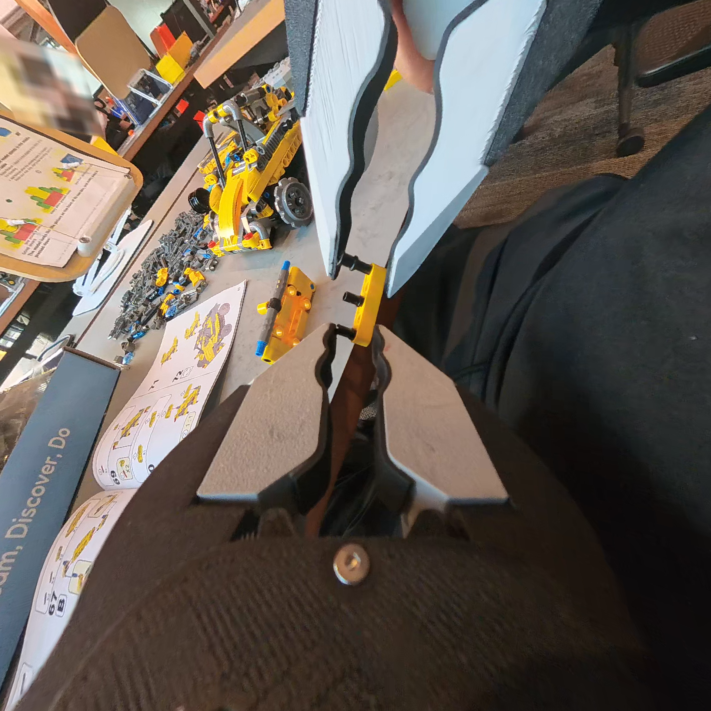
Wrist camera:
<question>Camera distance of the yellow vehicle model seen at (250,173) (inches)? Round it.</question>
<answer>10</answer>
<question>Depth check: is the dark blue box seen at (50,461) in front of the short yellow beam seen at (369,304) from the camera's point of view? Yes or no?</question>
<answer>no</answer>
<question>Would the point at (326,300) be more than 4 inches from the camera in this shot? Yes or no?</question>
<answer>yes</answer>
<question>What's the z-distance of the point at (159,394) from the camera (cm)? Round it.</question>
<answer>26</answer>
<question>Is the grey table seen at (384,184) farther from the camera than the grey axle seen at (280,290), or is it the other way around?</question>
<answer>grey table</answer>
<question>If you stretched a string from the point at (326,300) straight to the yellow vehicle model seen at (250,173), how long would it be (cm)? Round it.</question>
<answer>14</answer>
